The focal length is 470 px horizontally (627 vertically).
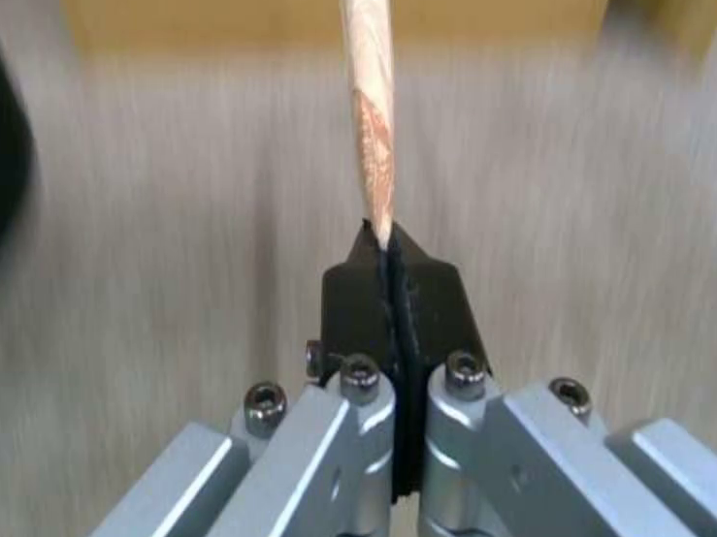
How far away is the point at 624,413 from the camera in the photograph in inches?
12.47

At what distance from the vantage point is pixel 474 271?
37.8 cm

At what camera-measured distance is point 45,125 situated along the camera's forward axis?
442 millimetres

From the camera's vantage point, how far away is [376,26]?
0.143 m

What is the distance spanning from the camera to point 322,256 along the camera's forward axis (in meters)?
0.386

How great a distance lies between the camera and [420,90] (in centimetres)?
51.0
